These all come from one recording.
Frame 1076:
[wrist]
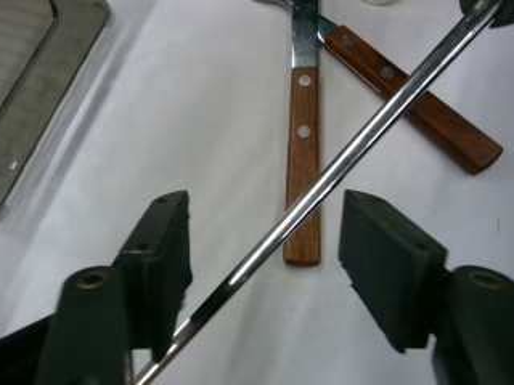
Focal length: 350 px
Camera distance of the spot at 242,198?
About 6.7 inches.
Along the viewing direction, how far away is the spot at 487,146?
About 6.1 inches.
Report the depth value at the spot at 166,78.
About 7.7 inches.
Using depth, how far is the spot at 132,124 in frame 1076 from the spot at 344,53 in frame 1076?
About 4.6 inches.
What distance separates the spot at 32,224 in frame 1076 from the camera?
About 7.0 inches.
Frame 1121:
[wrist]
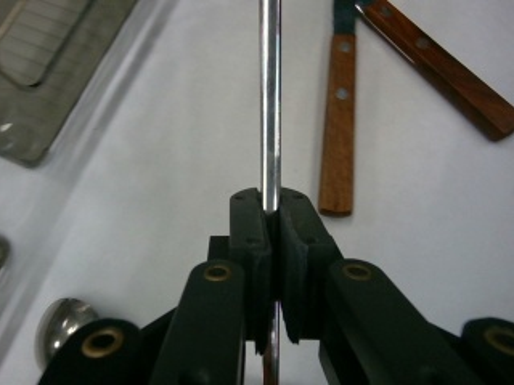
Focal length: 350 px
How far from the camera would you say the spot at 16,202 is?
About 7.3 inches.
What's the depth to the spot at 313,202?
About 6.9 inches.
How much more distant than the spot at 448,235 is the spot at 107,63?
About 1.5 inches.
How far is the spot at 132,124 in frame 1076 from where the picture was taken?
About 7.4 inches.
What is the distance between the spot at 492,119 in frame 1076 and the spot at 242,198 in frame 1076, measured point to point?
About 4.9 inches.
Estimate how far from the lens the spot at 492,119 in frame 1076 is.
About 6.6 inches.
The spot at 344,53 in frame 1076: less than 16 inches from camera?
Yes.
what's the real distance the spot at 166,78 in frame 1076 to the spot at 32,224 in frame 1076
About 4.2 inches.
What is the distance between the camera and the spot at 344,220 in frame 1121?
About 6.8 inches.
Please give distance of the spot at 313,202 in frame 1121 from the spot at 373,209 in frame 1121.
About 1.1 inches.
